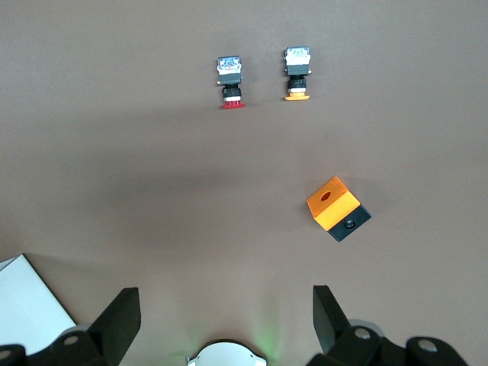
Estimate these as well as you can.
the orange block located at (332, 202) - width:
7.1 centimetres.
the orange block located at (332, 202) z distance from camera:
48.0 centimetres.
